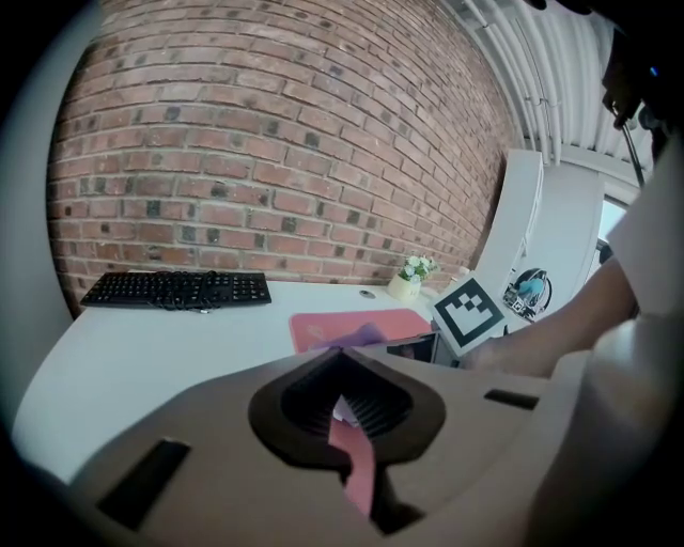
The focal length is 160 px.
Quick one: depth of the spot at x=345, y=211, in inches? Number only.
18.7
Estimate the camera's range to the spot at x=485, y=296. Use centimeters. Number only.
12.3
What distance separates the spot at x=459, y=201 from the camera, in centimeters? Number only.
71.3
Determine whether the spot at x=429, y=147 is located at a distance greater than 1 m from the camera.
no
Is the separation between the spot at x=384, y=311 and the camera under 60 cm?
yes
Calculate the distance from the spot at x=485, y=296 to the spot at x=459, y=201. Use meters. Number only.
0.867
